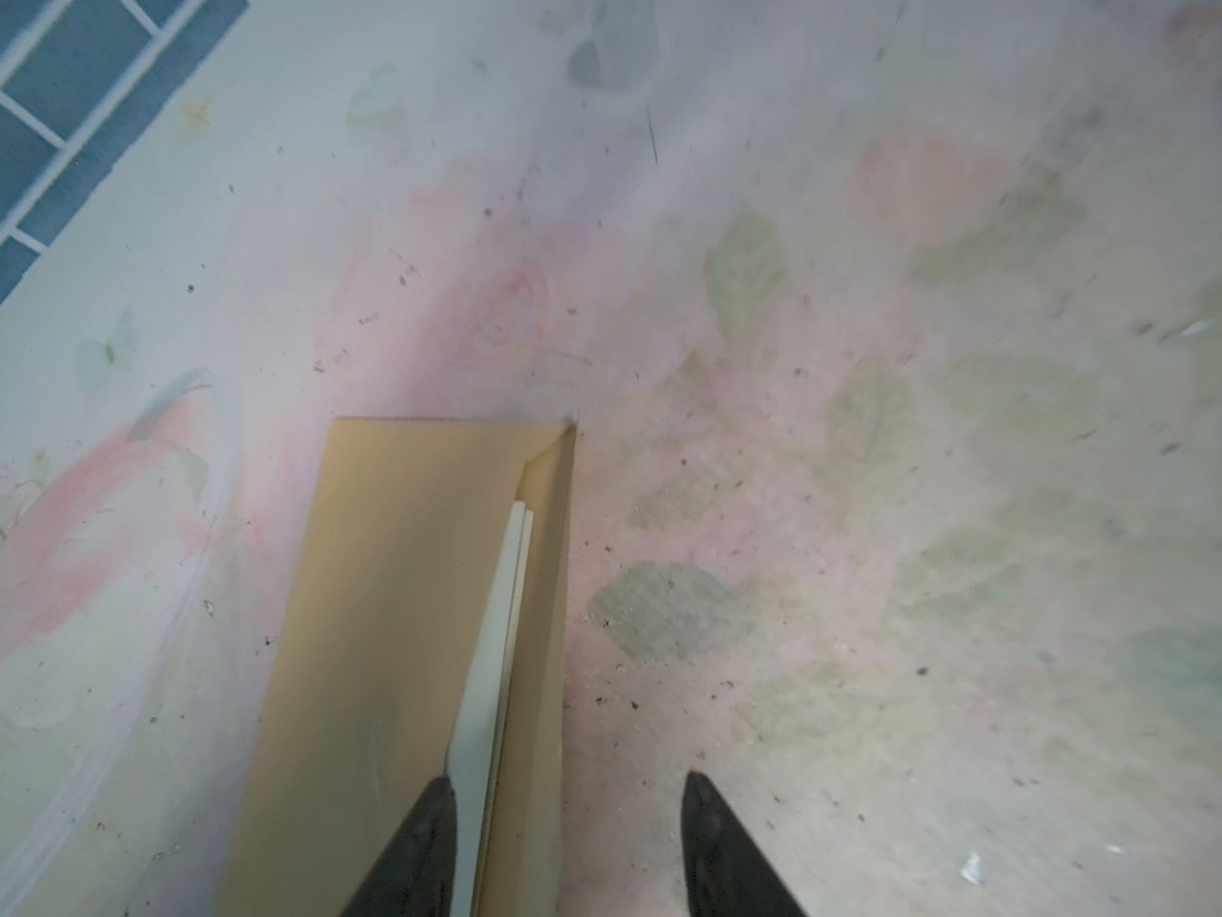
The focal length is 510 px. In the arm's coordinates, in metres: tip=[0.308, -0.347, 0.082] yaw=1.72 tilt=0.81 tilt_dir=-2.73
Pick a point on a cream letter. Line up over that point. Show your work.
Cream letter: pixel (484, 675)
Where the gripper would land: (618, 748)
Offset right in the picture: about -0.046 m
Offset up in the picture: about 0.020 m
Picture right, in the arm's axes = (cos(yaw), sin(yaw)) = (cos(1.72), sin(1.72)) = (-0.149, 0.989)
Picture up, in the arm's axes = (-sin(yaw), cos(yaw)) = (-0.989, -0.149)
Move = offset right * picture right + offset up * picture up = -0.046 * (-0.149, 0.989) + 0.020 * (-0.989, -0.149) = (-0.013, -0.048) m
Goal = tip + move = (0.308, -0.347) + (-0.013, -0.048) = (0.295, -0.395) m
Distance to move = sqrt((-0.013)^2 + (-0.048)^2) = 0.050 m
Already lined up (within 0.02 m)? 0.050 >= 0.02, so no
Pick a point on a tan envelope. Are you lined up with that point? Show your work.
Tan envelope: pixel (389, 634)
Where the gripper would land: (618, 748)
Offset right in the picture: about -0.085 m
Offset up in the picture: about 0.034 m
Picture right, in the arm's axes = (cos(yaw), sin(yaw)) = (cos(1.72), sin(1.72)) = (-0.149, 0.989)
Picture up, in the arm's axes = (-sin(yaw), cos(yaw)) = (-0.989, -0.149)
Move = offset right * picture right + offset up * picture up = -0.085 * (-0.149, 0.989) + 0.034 * (-0.989, -0.149) = (-0.021, -0.089) m
Goal = tip + move = (0.308, -0.347) + (-0.021, -0.089) = (0.287, -0.436) m
Distance to move = sqrt((-0.021)^2 + (-0.089)^2) = 0.091 m
Lined up (within 0.02 m)? 0.091 >= 0.02, so no
